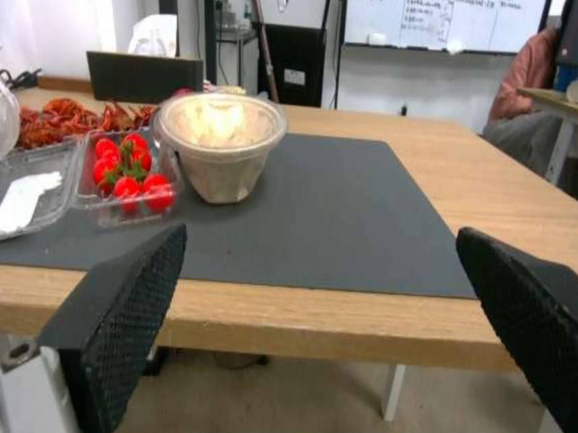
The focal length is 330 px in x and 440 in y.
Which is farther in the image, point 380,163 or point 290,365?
point 290,365

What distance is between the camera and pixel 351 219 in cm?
36.9

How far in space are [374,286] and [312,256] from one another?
0.197 feet

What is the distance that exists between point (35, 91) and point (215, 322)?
78.5 centimetres

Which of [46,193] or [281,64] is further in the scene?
[281,64]

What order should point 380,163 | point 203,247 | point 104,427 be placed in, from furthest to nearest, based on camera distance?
point 380,163 > point 203,247 > point 104,427

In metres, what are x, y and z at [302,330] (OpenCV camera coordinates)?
(0.009, 0.061, 0.234)

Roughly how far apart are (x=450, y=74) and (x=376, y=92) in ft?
2.107

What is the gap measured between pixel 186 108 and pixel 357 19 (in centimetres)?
230.3

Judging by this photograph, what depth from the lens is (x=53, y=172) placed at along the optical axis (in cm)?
39.6

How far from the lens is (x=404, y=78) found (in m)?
2.856

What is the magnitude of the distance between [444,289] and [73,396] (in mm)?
275

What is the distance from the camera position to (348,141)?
0.611 metres

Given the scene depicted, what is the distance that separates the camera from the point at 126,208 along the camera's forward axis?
324 millimetres

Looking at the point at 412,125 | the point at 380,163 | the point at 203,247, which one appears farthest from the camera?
the point at 412,125

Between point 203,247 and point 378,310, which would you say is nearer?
point 378,310

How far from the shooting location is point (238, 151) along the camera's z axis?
0.311m

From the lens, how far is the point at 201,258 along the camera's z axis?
0.964ft

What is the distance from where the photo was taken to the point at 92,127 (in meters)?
0.488

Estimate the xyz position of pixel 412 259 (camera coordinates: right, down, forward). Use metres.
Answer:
(0.116, 0.030, 0.311)

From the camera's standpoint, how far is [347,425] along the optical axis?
1053mm

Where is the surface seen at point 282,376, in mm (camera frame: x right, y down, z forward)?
(-23, 432, 1186)

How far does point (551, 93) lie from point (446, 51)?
52.92 inches
